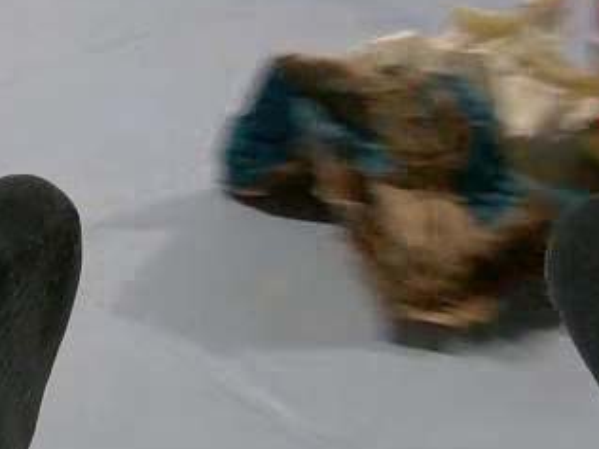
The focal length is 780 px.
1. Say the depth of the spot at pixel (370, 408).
It's about 207 mm away.
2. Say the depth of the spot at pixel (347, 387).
It's about 213 mm away.
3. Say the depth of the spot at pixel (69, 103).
It's about 347 mm away.
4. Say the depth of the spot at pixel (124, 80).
It's about 376 mm away.
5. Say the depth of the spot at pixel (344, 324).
It's about 233 mm away.
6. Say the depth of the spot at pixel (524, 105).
It's about 293 mm away.
